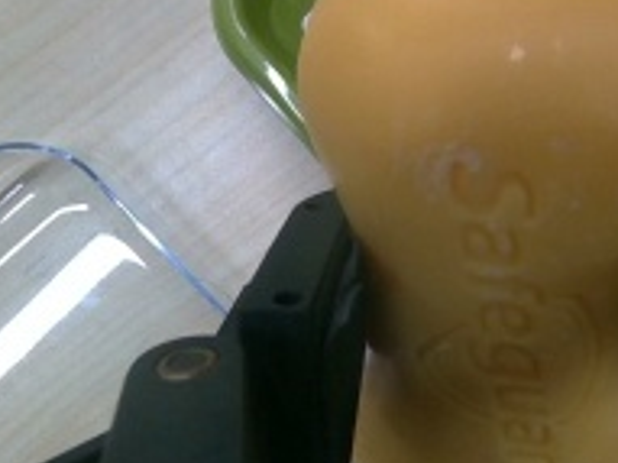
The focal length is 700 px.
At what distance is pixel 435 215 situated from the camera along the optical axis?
7.5 cm

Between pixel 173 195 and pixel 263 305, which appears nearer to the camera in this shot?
pixel 263 305

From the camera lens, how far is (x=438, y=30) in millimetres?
68

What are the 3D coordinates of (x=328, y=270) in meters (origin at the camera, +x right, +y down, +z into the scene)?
(0.003, 0.004, 0.081)

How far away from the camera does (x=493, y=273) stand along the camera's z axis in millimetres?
77

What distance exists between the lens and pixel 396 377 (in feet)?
0.299

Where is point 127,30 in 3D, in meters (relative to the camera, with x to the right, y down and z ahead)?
(-0.048, -0.055, 0.201)

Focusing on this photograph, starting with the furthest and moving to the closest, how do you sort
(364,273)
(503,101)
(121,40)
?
(121,40), (364,273), (503,101)

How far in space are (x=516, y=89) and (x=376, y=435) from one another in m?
0.054

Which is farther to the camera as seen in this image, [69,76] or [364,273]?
[69,76]

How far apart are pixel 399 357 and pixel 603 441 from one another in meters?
0.029

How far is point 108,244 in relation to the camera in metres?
0.206

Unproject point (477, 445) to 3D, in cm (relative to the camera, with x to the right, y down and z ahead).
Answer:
(2.2, 2.7, 8.9)

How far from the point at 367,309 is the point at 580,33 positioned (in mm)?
44

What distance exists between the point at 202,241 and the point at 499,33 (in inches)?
5.82

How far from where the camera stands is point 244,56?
16.5cm

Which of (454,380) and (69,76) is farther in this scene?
(69,76)

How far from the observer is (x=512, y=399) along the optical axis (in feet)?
0.277

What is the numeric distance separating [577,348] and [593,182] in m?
0.023

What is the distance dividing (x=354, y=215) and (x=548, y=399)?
33 millimetres

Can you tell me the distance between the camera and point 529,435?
86 millimetres

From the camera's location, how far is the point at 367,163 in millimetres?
76

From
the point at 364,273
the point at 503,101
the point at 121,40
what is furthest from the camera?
the point at 121,40
